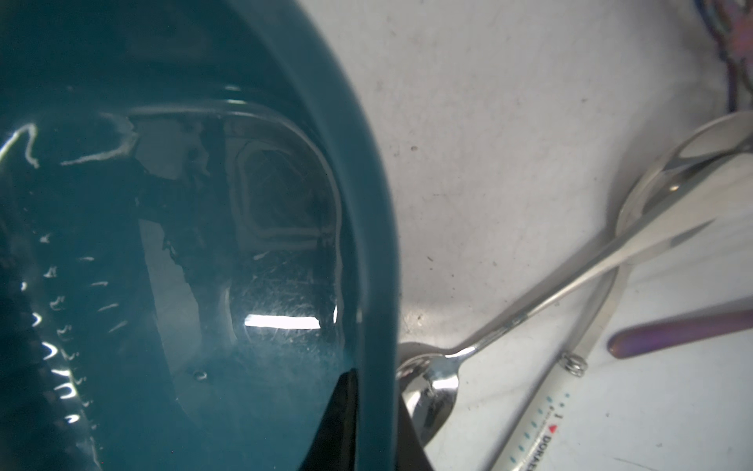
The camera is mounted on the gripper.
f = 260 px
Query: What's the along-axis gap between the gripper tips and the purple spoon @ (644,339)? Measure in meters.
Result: 0.016 m
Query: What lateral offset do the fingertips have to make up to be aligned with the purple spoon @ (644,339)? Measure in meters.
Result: right 0.111 m
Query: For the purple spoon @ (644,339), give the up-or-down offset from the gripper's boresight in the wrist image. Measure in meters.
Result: up 0.006 m
